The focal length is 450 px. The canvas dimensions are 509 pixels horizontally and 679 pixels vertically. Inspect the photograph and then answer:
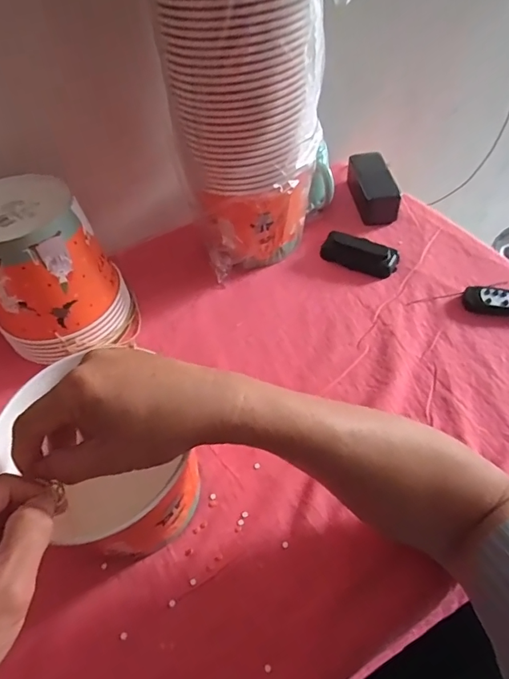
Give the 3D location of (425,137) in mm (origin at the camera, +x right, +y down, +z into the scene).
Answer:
(394, -465, 1033)

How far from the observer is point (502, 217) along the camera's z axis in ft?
4.254

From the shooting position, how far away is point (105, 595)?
39.8 centimetres

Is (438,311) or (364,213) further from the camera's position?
(364,213)

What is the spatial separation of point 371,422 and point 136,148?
1.842 ft

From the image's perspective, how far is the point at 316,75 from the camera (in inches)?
18.91

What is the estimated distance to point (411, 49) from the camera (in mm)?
941

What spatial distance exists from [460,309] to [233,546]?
0.403 m

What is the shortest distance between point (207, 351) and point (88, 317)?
151mm

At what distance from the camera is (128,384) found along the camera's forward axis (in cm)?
27.8

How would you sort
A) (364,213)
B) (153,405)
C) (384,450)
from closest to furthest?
(153,405) → (384,450) → (364,213)

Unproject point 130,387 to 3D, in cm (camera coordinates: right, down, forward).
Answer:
(-7.6, 2.9, 27.7)

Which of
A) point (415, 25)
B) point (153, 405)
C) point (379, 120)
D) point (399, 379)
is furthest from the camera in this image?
point (379, 120)

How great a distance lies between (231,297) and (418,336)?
0.251m

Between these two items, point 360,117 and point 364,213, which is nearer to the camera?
point 364,213

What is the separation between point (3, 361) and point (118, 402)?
385 millimetres

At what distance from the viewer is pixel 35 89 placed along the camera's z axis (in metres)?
0.640

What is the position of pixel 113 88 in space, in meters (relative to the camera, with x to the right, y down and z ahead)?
(-0.206, -0.366, 0.653)

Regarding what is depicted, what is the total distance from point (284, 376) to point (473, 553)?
0.890ft

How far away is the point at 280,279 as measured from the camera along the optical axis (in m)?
0.636

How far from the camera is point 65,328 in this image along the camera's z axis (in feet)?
1.726

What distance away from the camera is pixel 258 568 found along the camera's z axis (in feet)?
1.356

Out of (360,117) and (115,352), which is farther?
(360,117)
